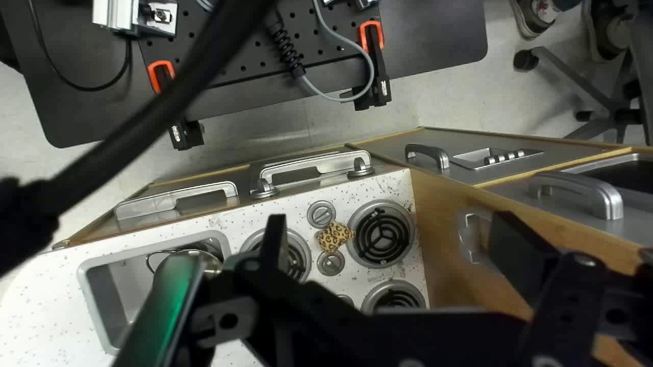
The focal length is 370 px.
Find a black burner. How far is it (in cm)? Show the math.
Position in the image: (381, 240)
Opposite edges: (357, 225), (403, 252)
Apparent size = sqrt((403 - 357)^2 + (252 - 225)^2) = 53 px
True size ≈ 9.9 cm
Depth = focal length * true size / apparent size = 370 * 9.9 / 53 = 69.1 cm
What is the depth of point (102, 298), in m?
0.673
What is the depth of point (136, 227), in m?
0.673
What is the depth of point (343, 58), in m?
0.603
